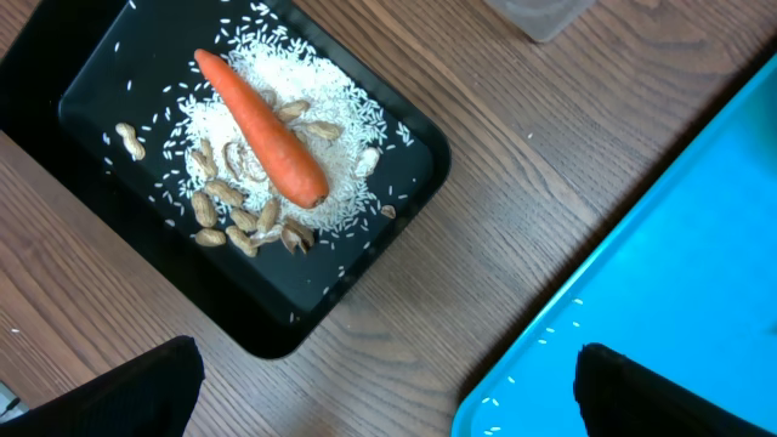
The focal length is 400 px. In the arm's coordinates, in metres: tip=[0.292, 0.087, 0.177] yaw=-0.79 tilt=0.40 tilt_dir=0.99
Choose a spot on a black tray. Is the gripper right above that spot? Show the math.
Black tray: at (66, 98)
Going straight down, the gripper lands at: (411, 251)
Error right in the picture ~ -0.256 m
Error up in the picture ~ 0.109 m
Picture right, in the arm's axes = (cos(yaw), sin(yaw)) = (cos(-0.79), sin(-0.79)) = (0.704, -0.710)
Picture up, in the arm's axes = (-sin(yaw), cos(yaw)) = (0.710, 0.704)
Move = error right * picture right + error up * picture up = -0.256 * (0.704, -0.710) + 0.109 * (0.710, 0.704) = (-0.103, 0.258) m
New position = tip + move = (0.292, 0.087) + (-0.103, 0.258) = (0.189, 0.345) m
Length of the move = sqrt((-0.103)**2 + 0.258**2) = 0.278 m
Lined up (within 0.02 m)? 0.278 >= 0.02, so no
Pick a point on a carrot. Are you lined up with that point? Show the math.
Carrot: at (295, 174)
Going straight down, the gripper lands at: (411, 251)
Error right in the picture ~ -0.069 m
Error up in the picture ~ 0.051 m
Picture right, in the arm's axes = (cos(yaw), sin(yaw)) = (cos(-0.79), sin(-0.79)) = (0.704, -0.710)
Picture up, in the arm's axes = (-sin(yaw), cos(yaw)) = (0.710, 0.704)
Move = error right * picture right + error up * picture up = -0.069 * (0.704, -0.710) + 0.051 * (0.710, 0.704) = (-0.012, 0.085) m
New position = tip + move = (0.292, 0.087) + (-0.012, 0.085) = (0.280, 0.172) m
Length of the move = sqrt((-0.012)**2 + 0.085**2) = 0.086 m
Lined up (within 0.02 m)? 0.086 >= 0.02, so no
